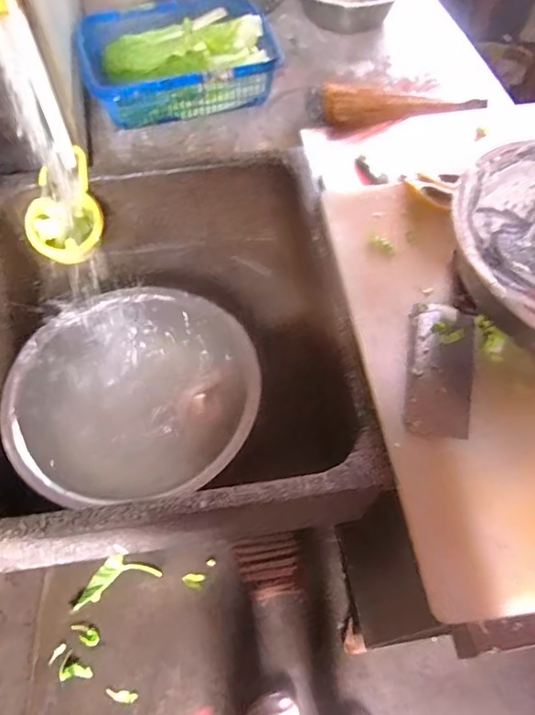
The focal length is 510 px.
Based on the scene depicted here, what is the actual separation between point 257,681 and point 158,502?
0.827m

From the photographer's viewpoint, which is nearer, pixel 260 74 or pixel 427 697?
pixel 260 74

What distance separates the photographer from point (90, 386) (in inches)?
26.89

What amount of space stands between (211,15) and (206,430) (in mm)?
827

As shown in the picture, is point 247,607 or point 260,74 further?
point 247,607

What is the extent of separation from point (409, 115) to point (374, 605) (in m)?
0.960

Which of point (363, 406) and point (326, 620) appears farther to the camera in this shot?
point (326, 620)

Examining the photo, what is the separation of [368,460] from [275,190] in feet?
1.611

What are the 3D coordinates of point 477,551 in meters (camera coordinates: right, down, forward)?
(0.214, 0.198, 0.515)

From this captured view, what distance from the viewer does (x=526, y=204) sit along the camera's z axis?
717 millimetres

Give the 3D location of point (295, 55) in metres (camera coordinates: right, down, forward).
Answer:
(0.060, -0.632, 1.096)

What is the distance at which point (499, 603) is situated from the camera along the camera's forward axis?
491 millimetres

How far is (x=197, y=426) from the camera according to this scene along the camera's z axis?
670 mm

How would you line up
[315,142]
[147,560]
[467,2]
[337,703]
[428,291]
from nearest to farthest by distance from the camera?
[428,291]
[315,142]
[337,703]
[147,560]
[467,2]

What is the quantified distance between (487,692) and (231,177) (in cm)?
122.8

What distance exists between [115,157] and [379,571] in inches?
38.47

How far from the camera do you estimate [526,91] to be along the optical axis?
168.9 centimetres

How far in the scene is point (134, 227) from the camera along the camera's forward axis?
2.983 feet

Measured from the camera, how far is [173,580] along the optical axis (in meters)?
1.225

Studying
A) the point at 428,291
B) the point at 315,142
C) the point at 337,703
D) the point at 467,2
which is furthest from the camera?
the point at 467,2

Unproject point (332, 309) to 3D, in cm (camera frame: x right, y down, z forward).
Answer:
(8.6, -6.2, 67.9)

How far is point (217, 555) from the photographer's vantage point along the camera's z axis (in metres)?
1.239

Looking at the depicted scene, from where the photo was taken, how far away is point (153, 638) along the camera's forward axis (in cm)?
117.4
